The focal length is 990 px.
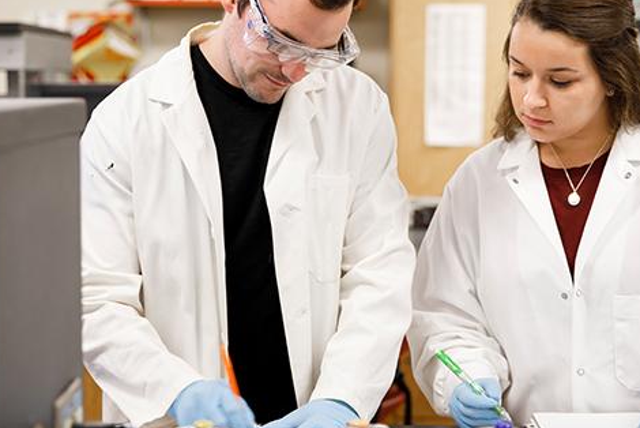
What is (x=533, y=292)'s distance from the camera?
1.66 meters

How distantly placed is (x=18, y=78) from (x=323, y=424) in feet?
8.80

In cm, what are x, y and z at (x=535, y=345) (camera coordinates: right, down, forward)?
(36, 22, 167)

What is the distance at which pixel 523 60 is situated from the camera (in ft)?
5.31

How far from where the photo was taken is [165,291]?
1.62 metres

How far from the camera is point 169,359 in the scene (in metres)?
1.47

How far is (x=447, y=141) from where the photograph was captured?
5816mm

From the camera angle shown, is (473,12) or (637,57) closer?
(637,57)

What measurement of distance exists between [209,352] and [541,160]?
0.67m

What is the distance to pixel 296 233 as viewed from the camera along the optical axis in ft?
5.37

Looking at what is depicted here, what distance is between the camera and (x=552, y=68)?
1605 millimetres

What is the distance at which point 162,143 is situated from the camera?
1633 mm

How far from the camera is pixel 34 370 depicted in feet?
2.58

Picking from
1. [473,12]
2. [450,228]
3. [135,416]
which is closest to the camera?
[135,416]

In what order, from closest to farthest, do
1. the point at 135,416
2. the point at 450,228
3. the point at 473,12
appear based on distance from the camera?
the point at 135,416
the point at 450,228
the point at 473,12

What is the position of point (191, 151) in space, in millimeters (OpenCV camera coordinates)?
(-211, -102, 1624)

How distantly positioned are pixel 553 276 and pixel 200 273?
0.58 m

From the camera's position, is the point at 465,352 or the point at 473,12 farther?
the point at 473,12

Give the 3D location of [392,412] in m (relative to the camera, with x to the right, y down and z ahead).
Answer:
(0.21, 0.57, 2.88)

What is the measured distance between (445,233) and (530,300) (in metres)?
0.20

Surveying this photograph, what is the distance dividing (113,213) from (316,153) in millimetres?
355

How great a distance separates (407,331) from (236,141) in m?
0.45

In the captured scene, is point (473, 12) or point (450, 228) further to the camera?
point (473, 12)
